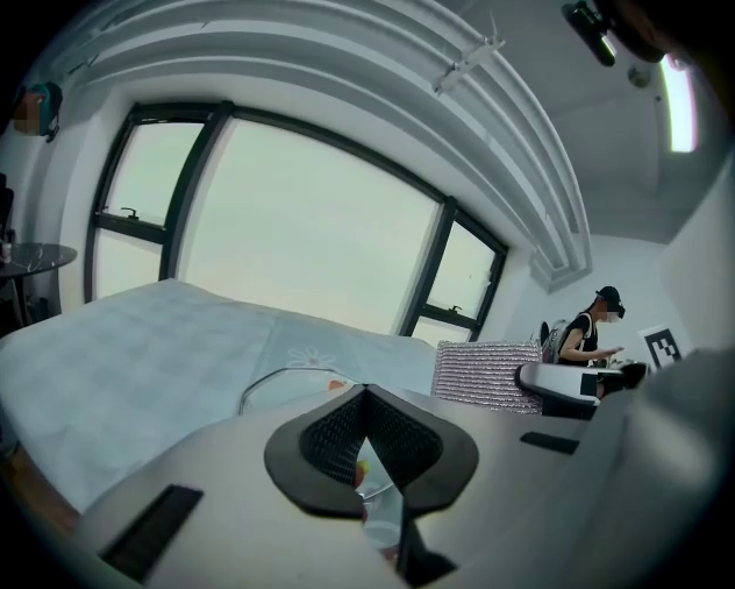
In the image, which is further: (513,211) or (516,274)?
(516,274)

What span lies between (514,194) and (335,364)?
5.710ft

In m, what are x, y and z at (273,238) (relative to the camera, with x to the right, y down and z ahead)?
(-0.575, -0.351, 0.979)

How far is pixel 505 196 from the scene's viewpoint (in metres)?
1.06

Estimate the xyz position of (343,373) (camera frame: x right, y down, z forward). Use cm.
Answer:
(-6.6, 21.8, 45.9)

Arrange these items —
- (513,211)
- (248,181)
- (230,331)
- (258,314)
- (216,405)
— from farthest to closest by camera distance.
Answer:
(513,211)
(248,181)
(258,314)
(230,331)
(216,405)

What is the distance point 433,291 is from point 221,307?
1.38 meters

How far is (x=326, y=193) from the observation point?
1.02 meters

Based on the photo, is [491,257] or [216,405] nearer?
[216,405]

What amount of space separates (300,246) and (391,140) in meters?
0.85

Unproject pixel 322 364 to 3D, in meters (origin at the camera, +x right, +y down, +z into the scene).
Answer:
(-0.125, 0.197, 0.462)

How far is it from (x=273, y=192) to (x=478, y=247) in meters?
1.70

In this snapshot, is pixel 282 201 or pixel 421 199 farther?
pixel 421 199

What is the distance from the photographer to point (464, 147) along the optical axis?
0.86 meters

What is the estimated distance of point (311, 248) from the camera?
3.497 feet

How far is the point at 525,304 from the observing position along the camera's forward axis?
4.604 ft

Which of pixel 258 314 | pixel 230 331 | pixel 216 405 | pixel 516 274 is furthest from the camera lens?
pixel 516 274

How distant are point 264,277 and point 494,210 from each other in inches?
66.71

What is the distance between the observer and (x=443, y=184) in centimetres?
108.9

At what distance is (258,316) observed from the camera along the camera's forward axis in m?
0.60

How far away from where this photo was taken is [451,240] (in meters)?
1.34

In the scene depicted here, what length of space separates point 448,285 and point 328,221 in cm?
108.3

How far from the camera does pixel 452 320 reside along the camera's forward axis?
1.50m
